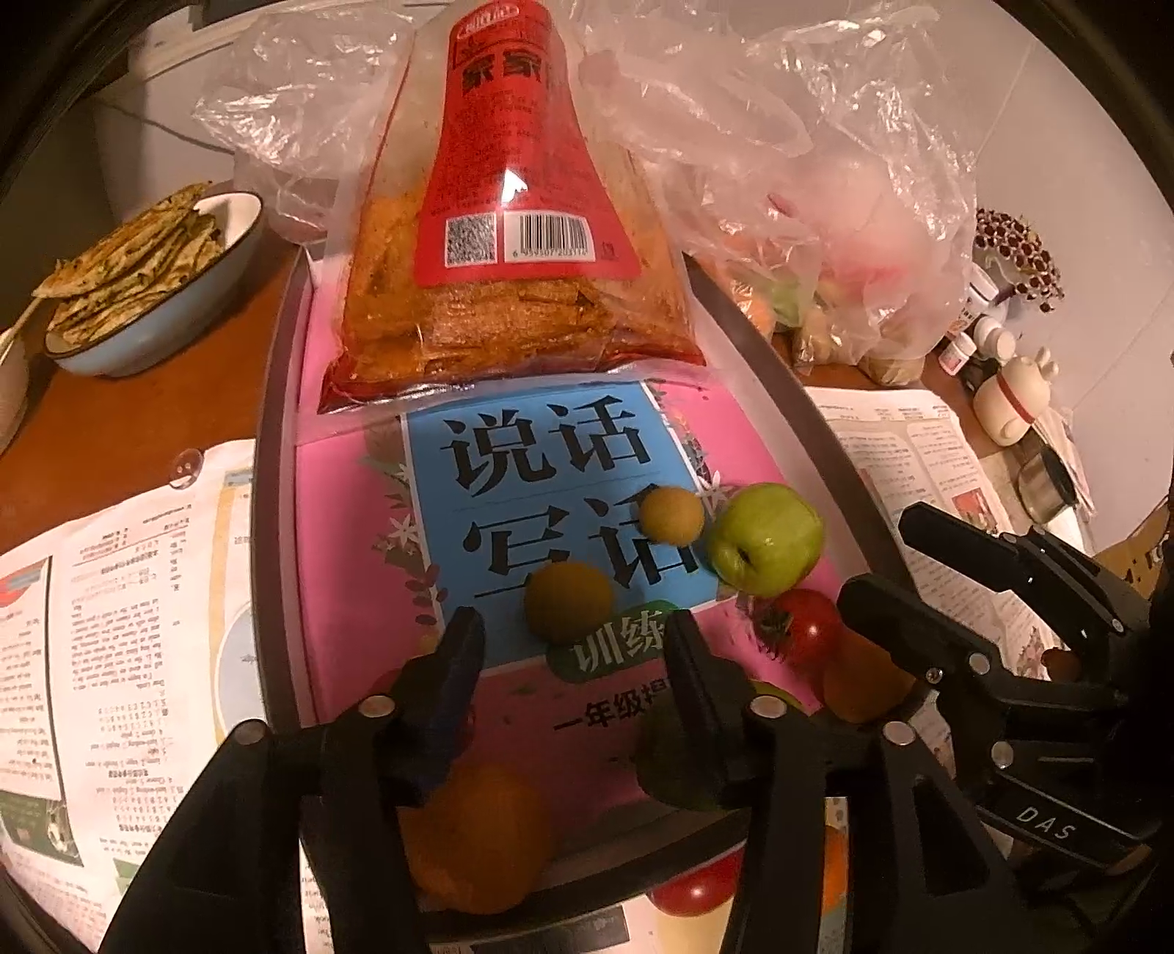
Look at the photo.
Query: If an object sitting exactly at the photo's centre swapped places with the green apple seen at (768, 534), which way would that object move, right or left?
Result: right
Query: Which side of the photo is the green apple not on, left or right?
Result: left
